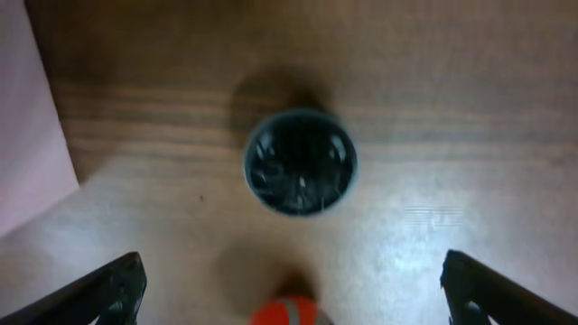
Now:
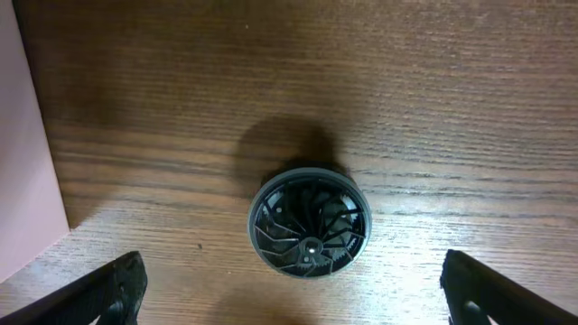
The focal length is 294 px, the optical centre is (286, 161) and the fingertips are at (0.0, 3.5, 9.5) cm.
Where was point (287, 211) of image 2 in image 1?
[279, 153]
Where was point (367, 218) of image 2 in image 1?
[354, 157]
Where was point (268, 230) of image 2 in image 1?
[263, 172]
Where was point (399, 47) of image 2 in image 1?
out of view
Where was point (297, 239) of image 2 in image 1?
[290, 177]
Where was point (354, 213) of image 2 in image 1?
[342, 152]
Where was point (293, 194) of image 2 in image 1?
[285, 138]
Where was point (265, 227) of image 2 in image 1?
[260, 169]
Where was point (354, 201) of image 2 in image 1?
[341, 140]
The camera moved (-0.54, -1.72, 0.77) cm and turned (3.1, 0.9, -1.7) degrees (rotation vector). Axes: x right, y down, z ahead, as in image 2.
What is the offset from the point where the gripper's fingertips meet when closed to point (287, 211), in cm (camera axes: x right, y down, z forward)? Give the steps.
In image 1: (279, 153)
Lens distortion: small
With the camera's turn undone = (279, 153) rotated by (-3.1, -0.9, 1.7) degrees = (274, 169)
Disparity in y = 169 - 211 = -42 px
Pixels from centre = 169 - 161 = 8 px
Depth = (focal length * move down - pixels from centre * move ahead) / disparity = (294 * (-1.72) - 8 * 0.77) / (-42) = (-505.68 - 6.16) / (-42) = -511.84 / (-42) = 12.2 cm
Right of the camera = (x - centre x) * depth / focal length = (287 - 286) * 12.2 / 294 = 0.0 cm
Down from the camera = (y - centre y) * depth / focal length = (211 - 161) * 12.2 / 294 = 2.1 cm
Offset = (right, down, depth) - fingertips = (0.0, 2.1, 12.2) - (0.0, 3.5, 9.5) = (0.0, -1.4, 2.7) cm
Between the fingers? no
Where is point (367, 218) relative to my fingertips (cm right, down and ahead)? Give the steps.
In image 1: (354, 157)
Lens distortion: small
With the camera's turn undone = (354, 157) rotated by (-3.1, -0.9, 1.7) degrees = (349, 175)
Disparity in y = 175 - 218 = -43 px
Pixels from centre = 175 - 161 = 14 px
Depth = (focal length * move down - pixels from centre * move ahead) / disparity = (294 * (-1.72) - 14 * 0.77) / (-43) = (-505.68 - 10.78) / (-43) = -516.46 / (-43) = 12.0 cm
Right of the camera = (x - centre x) * depth / focal length = (367 - 286) * 12.0 / 294 = 3.3 cm
Down from the camera = (y - centre y) * depth / focal length = (218 - 161) * 12.0 / 294 = 2.3 cm
Offset = (right, down, depth) - fingertips = (3.3, 2.3, 12.0) - (0.0, 3.5, 9.5) = (3.3, -1.2, 2.5) cm
Between the fingers? no
